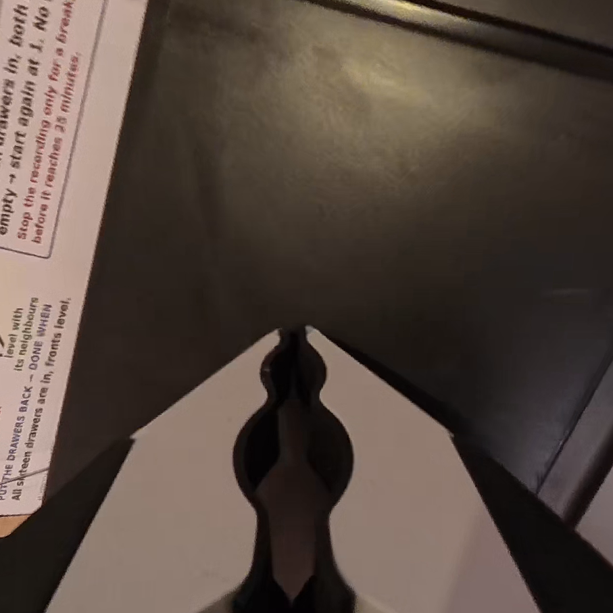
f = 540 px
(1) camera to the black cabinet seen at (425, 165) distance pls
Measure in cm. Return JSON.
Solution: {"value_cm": 14.2}
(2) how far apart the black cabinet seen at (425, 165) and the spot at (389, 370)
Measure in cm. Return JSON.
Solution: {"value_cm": 5.2}
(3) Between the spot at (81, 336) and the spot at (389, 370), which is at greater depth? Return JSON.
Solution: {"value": "spot at (81, 336)"}
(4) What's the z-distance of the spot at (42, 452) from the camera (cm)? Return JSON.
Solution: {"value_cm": 27.4}
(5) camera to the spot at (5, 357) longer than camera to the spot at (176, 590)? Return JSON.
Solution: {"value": true}
